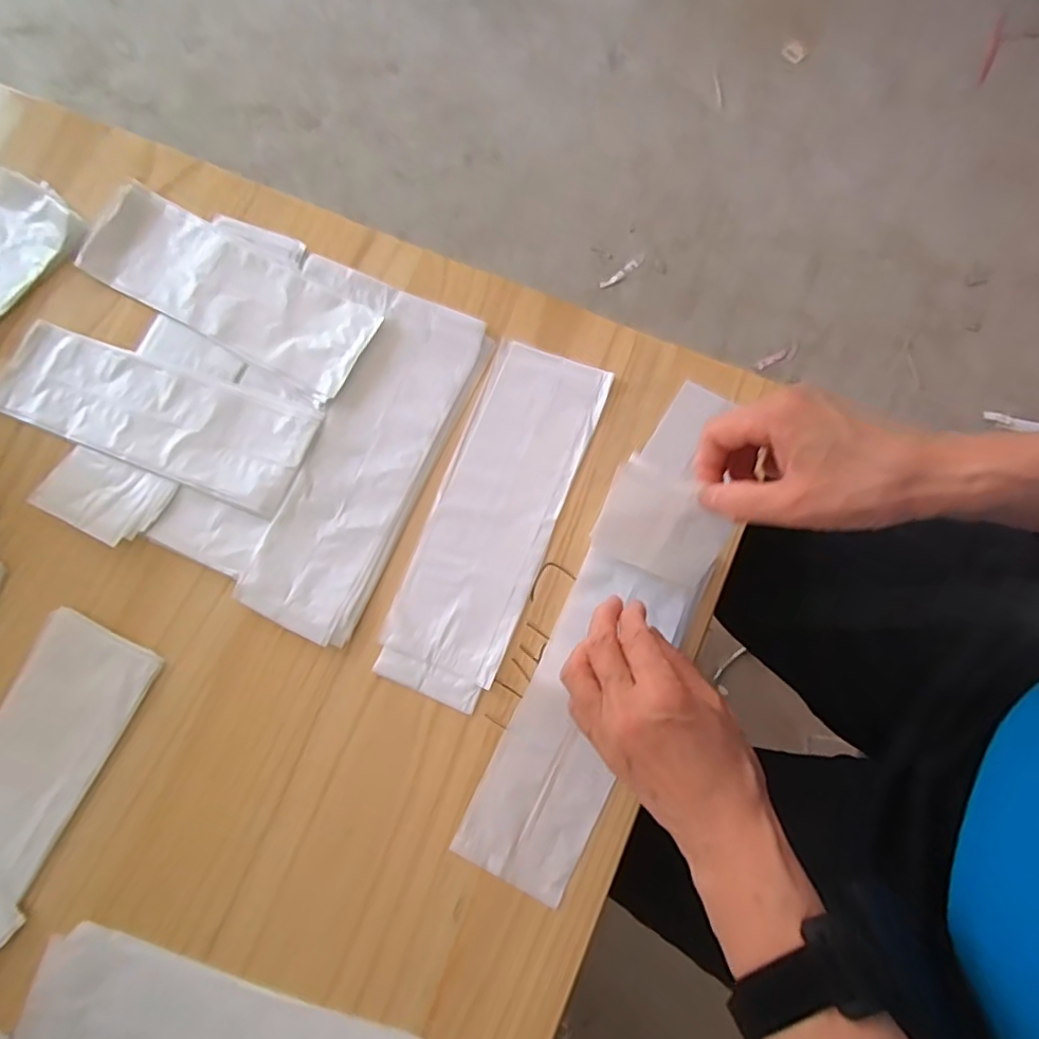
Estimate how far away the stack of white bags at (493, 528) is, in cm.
44.6
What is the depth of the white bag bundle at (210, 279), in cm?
48.6
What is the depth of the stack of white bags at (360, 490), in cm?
45.2
